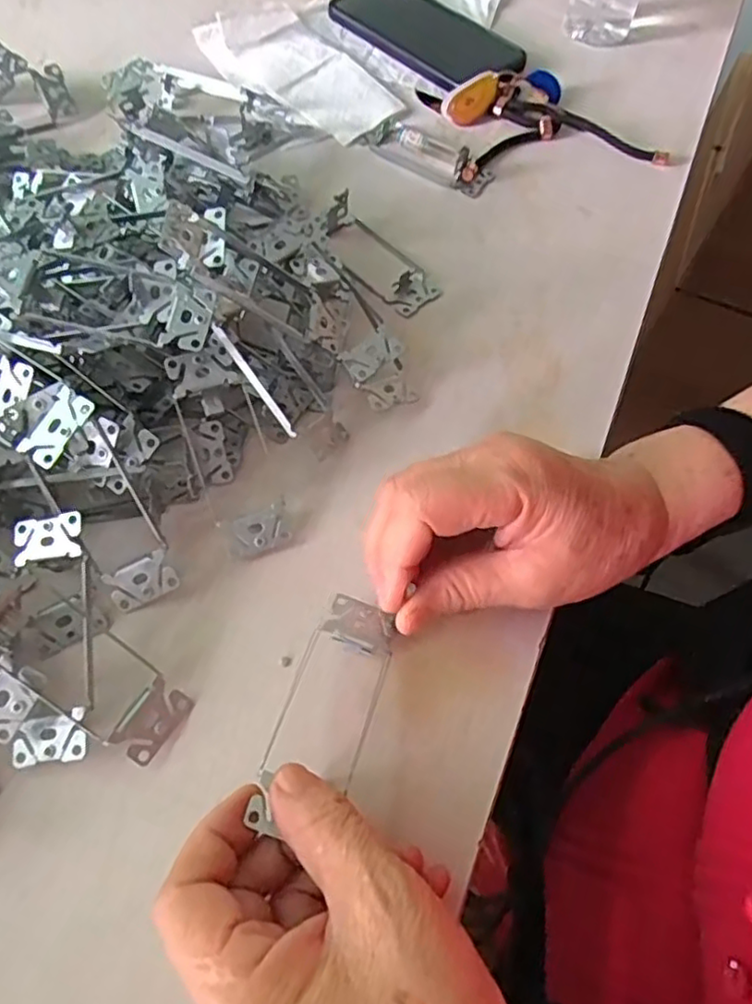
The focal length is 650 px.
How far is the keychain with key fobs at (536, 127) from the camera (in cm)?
48.7
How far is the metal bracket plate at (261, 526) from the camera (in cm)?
32.6
